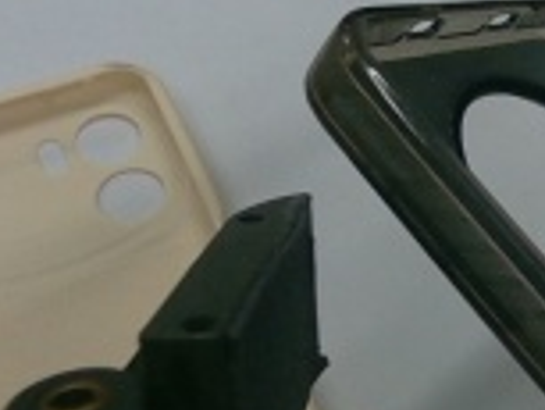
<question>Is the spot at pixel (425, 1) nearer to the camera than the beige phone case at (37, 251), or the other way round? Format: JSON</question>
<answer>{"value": "beige phone case at (37, 251)"}</answer>
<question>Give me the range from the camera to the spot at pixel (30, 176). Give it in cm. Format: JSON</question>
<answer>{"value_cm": 23.2}</answer>
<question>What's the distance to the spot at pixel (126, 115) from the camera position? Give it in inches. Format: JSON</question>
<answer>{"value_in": 9.6}</answer>
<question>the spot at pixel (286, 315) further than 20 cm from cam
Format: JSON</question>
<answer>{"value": false}</answer>
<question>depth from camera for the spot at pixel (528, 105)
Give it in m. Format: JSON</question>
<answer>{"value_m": 0.245}</answer>
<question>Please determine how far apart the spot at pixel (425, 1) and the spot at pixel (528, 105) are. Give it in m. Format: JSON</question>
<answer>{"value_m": 0.057}</answer>
